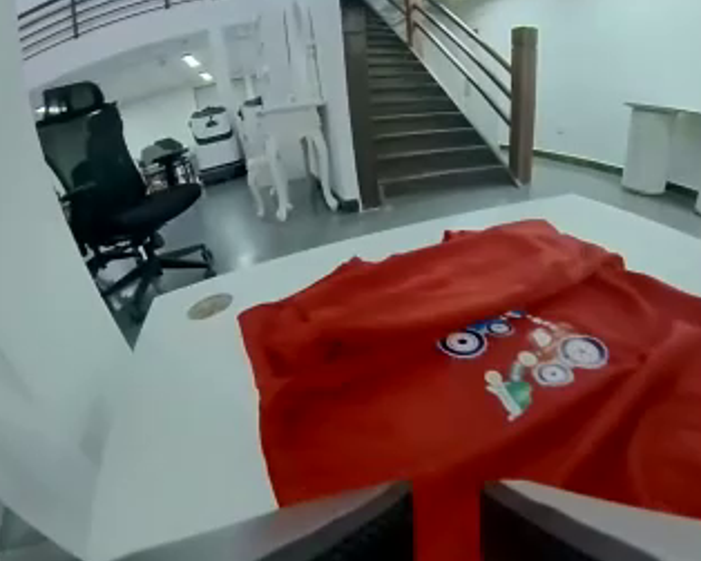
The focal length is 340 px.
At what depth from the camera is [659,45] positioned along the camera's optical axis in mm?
1900

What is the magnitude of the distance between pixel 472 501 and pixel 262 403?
147 mm

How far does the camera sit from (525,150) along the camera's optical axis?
8.110 ft

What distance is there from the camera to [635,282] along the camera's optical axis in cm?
25.6

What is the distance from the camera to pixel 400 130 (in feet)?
9.371

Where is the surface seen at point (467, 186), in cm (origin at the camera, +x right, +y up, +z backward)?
(93.9, 80.3, -264.9)

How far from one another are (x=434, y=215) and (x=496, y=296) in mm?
1907

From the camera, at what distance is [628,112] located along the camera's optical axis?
243.0cm

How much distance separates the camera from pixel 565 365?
0.686ft

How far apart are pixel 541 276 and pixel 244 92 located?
6.943 meters

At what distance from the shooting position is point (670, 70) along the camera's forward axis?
1.878 metres

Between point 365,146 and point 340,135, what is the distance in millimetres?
174

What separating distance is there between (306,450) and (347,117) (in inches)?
87.88

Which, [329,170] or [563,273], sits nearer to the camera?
[563,273]

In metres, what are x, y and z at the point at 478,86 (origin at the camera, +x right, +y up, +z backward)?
(1.096, 1.859, -2.803)

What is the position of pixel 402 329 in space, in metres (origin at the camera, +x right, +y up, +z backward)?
(0.039, -0.038, -0.255)

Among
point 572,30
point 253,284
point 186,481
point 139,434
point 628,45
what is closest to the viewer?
point 186,481

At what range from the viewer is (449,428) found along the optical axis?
7.40 inches

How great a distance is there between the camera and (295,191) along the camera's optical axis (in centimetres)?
332.0

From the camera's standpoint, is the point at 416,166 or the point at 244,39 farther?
the point at 244,39

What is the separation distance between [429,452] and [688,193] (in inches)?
137.28

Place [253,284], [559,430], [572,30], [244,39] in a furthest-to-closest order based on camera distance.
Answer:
[244,39]
[572,30]
[253,284]
[559,430]

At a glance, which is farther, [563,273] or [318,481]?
[563,273]
